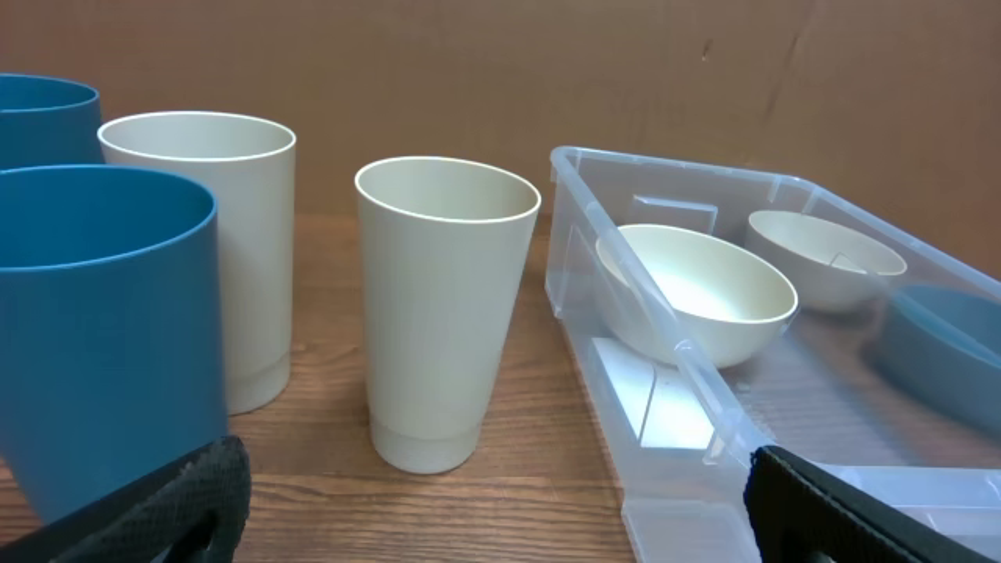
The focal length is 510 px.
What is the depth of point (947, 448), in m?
0.37
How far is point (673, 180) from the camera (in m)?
0.49
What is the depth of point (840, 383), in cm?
43.9
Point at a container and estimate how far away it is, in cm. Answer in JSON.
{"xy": [807, 398], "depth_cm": 41.5}
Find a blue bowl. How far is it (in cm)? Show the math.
Location: (936, 349)
Endpoints: (931, 406), (968, 294)
Apparent size = sqrt((968 - 931)**2 + (406 - 294)**2) = 118 px
True size ~ 8.6 cm
Depth = focal length * true size / apparent size = 510 * 8.6 / 118 = 37.2 cm
